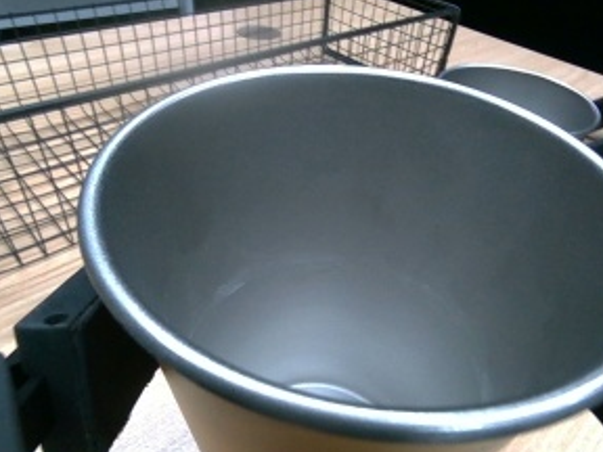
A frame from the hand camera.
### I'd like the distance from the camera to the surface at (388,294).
12.1 centimetres.

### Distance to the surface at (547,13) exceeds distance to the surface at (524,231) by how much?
100.1 centimetres.

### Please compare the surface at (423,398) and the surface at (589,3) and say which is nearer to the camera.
The surface at (423,398).

